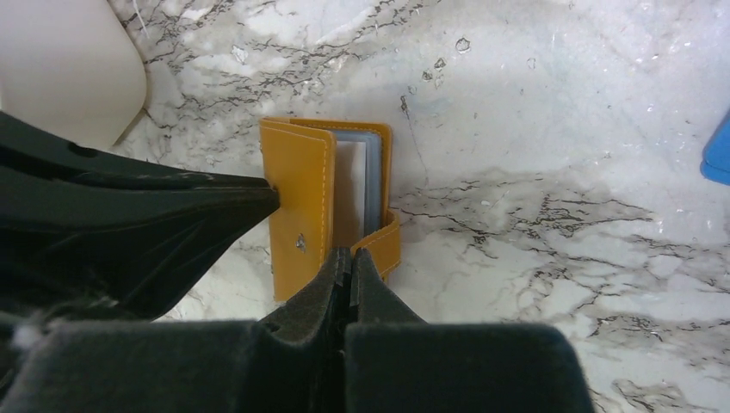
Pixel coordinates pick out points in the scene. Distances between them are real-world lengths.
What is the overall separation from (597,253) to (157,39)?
10.45 inches

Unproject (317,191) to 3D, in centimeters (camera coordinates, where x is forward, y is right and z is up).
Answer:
(15.2, -2.0, 0.7)

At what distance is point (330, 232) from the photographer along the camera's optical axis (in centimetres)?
15.4

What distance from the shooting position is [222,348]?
3.2cm

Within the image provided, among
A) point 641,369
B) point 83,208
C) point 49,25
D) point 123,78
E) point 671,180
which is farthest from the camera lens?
point 123,78

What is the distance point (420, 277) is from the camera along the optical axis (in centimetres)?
19.5

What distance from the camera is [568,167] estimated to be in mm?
151

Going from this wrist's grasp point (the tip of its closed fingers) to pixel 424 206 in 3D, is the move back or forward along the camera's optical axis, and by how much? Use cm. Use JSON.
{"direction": "forward", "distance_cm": 3.4}

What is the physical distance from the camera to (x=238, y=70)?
0.207 metres

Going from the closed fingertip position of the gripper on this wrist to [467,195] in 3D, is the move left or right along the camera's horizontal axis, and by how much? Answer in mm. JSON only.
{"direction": "right", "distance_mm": 52}

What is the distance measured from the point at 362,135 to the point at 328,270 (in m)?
0.071

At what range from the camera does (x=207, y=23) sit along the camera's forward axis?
20.6cm

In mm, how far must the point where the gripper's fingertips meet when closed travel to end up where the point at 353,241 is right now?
25

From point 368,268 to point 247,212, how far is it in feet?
0.271

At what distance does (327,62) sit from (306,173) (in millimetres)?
62

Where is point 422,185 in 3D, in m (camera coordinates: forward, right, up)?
(0.180, 0.026, 0.011)

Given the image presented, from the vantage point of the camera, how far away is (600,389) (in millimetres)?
172

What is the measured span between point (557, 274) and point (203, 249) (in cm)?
16.1

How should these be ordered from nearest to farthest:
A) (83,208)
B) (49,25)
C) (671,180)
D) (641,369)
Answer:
(83,208)
(671,180)
(641,369)
(49,25)

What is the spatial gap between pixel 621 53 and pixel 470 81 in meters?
0.054

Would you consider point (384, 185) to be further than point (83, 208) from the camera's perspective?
Yes

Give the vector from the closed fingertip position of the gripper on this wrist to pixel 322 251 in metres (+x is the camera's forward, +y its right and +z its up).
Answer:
(0.007, -0.013, 0.001)

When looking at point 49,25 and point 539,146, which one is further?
point 49,25

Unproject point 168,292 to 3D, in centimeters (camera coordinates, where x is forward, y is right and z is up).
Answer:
(16.4, -8.8, -3.7)

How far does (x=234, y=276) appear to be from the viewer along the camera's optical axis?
0.257 metres

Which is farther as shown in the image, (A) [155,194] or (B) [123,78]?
(B) [123,78]

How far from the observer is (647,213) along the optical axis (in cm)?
14.4
